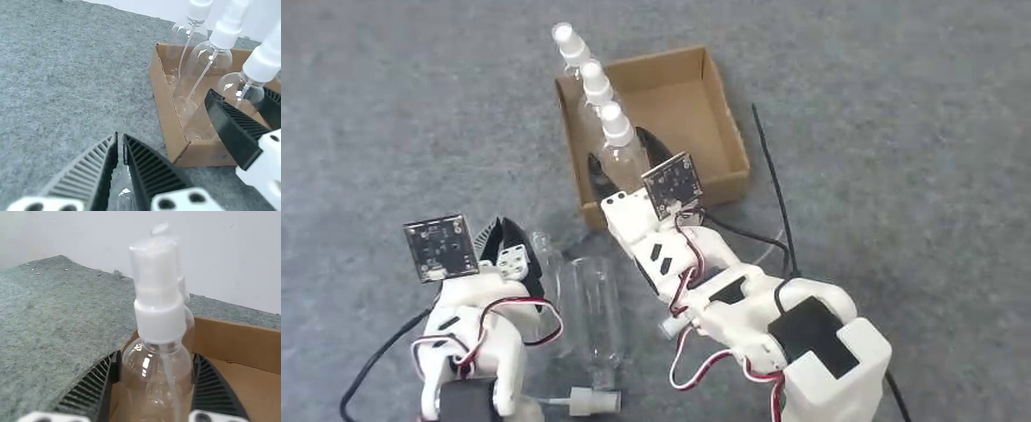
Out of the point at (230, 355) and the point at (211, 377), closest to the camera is the point at (211, 377).
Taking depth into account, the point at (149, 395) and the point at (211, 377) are 3.3 cm apart.
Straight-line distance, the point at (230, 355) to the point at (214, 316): 10.5 cm.
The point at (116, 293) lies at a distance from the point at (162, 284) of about 33.1 cm.
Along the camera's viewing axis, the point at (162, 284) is 8.2 cm out.
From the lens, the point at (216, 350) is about 23.5 cm away.
